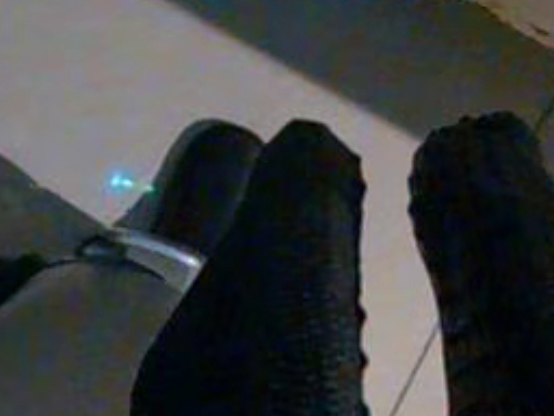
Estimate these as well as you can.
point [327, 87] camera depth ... 0.604 m
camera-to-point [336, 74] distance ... 0.603 m
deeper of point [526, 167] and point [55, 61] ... Point [55, 61]
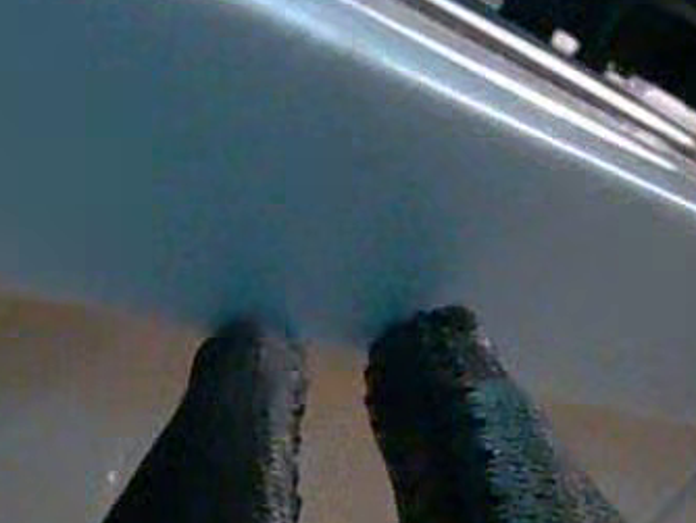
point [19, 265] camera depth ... 0.083 m
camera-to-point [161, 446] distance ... 0.076 m
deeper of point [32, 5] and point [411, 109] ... Point [411, 109]
